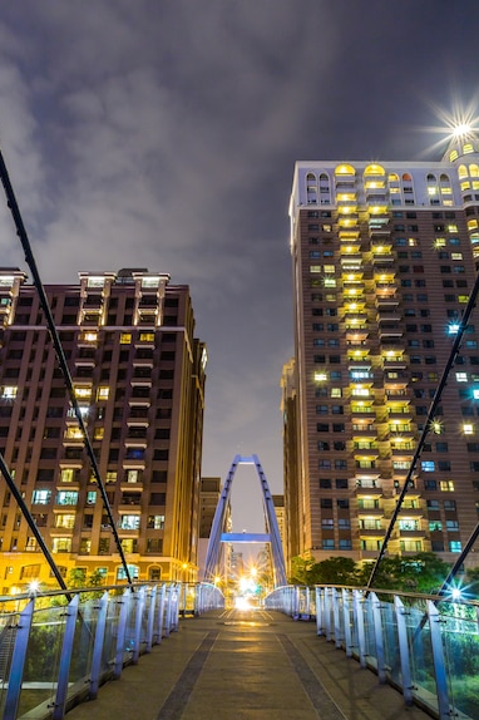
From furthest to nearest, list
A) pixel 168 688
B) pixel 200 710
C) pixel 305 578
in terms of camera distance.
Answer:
pixel 305 578
pixel 168 688
pixel 200 710

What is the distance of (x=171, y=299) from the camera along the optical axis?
7831 cm

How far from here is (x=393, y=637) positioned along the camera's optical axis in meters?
7.31

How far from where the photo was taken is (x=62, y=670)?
556 cm

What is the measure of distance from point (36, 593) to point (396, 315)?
74.9 metres

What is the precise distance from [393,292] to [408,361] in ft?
36.5

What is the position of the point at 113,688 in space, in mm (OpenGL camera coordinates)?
(-1639, -4267, -6990)

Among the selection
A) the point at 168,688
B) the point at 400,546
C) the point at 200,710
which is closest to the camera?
the point at 200,710

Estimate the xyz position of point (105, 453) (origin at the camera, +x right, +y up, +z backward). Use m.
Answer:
(-16.65, -11.66, -67.15)

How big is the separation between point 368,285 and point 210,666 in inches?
2974

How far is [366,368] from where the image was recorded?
73.1m

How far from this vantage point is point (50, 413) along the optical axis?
69233 mm

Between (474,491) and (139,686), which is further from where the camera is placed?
(474,491)

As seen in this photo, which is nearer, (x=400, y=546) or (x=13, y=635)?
(x=13, y=635)

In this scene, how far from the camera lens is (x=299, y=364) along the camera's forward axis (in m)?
79.9

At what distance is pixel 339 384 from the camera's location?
7219cm

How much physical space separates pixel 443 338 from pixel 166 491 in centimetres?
4304

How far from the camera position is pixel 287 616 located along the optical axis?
939 inches

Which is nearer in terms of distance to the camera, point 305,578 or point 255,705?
point 255,705

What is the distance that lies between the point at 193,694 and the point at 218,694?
12.3 inches

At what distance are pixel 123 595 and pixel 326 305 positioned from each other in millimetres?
71511

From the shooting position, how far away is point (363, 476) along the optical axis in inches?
2625

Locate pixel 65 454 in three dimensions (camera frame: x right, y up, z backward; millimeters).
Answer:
(-21453, -11702, -66562)
